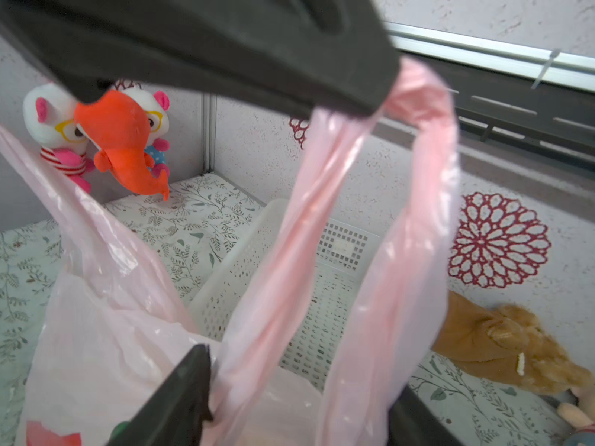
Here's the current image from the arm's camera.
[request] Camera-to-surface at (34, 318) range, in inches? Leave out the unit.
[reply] 14
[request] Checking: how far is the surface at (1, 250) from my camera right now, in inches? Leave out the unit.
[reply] 16
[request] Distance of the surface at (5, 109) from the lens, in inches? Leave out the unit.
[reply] 16
